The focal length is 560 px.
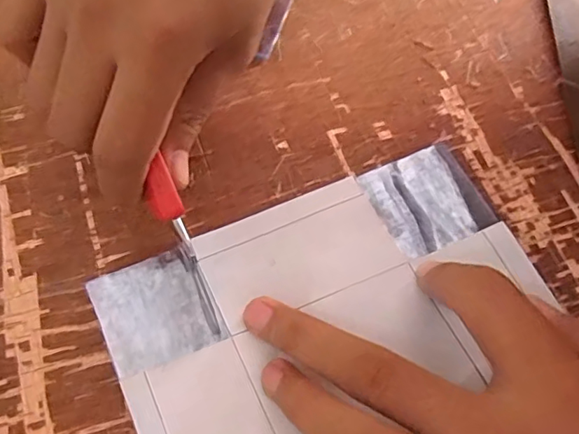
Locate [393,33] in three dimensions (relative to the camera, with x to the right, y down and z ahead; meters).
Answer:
(0.054, -0.098, 0.310)

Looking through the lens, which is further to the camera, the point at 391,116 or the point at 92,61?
the point at 391,116

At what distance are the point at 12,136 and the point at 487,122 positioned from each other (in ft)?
0.76

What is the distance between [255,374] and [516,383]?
89 mm

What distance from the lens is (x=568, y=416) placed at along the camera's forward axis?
0.16 meters

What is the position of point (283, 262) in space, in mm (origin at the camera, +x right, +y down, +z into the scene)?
(-4, 20, 236)

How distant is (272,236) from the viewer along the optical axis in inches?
9.47

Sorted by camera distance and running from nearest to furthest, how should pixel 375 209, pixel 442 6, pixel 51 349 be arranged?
pixel 51 349 → pixel 375 209 → pixel 442 6

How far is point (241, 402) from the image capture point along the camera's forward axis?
8.09 inches

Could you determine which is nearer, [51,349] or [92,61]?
[92,61]

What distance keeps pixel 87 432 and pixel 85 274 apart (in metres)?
0.06

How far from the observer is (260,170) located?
26.2cm

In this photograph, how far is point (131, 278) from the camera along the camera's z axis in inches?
8.86

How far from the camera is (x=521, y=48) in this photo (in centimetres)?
31.1

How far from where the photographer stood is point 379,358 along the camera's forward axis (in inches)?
7.54

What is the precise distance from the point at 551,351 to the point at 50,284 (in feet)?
0.61

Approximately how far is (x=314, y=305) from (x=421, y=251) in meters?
0.05

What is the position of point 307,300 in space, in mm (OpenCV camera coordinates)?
(6, 34, 228)

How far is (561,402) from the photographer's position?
0.546 feet

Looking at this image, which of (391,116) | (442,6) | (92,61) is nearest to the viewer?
(92,61)

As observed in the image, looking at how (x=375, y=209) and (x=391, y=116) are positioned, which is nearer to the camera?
(x=375, y=209)

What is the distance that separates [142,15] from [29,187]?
111 millimetres

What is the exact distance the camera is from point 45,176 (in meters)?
0.25
